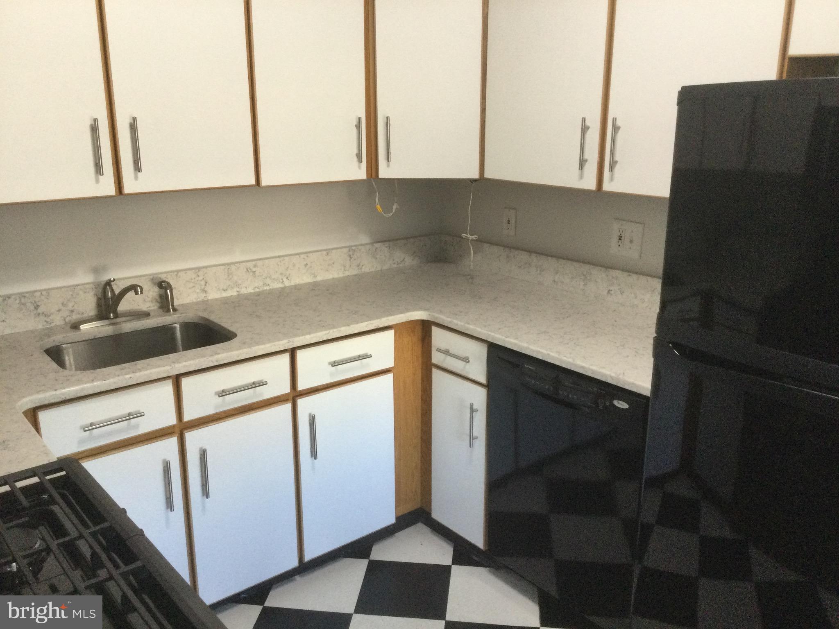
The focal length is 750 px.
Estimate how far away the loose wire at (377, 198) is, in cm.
293.0
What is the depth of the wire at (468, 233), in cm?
286.7
